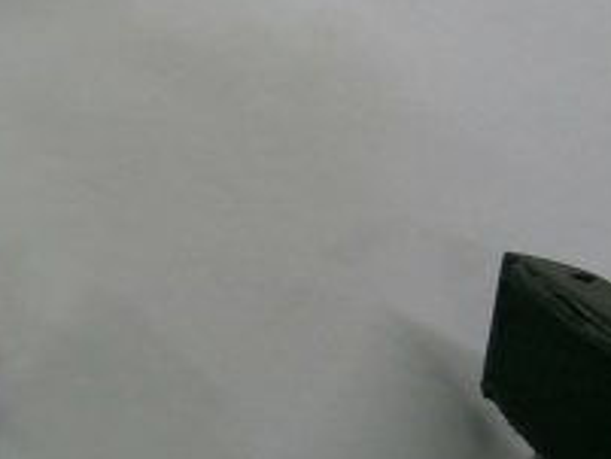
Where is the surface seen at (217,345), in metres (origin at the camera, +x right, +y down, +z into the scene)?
(-0.015, 0.020, 0.110)

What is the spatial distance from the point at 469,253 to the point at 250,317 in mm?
42

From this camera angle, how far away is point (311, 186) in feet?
0.421

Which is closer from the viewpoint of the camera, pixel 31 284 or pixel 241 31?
pixel 31 284

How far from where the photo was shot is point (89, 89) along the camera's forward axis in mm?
132

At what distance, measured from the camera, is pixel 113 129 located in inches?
5.04

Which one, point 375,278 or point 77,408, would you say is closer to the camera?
point 77,408

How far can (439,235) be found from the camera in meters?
0.127

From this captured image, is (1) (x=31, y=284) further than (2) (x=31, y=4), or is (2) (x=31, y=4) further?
(2) (x=31, y=4)

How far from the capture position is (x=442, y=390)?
0.372 ft

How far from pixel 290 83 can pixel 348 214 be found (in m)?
0.032

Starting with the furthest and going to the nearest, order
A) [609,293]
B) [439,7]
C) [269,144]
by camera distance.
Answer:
[439,7], [269,144], [609,293]

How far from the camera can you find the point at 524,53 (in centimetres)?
15.2

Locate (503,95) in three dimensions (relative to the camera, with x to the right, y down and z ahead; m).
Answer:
(0.039, -0.027, 0.146)

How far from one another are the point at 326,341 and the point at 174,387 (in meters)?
0.027

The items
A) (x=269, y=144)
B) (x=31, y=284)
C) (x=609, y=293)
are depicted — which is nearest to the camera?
(x=609, y=293)

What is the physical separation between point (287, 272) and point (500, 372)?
41mm

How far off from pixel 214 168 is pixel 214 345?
0.116 feet

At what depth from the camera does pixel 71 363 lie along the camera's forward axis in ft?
0.342

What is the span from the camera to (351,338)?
0.115m

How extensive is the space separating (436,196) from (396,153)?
0.45 inches

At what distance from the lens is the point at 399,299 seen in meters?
0.120

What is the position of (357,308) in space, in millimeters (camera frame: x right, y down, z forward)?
(8, 14, 118)
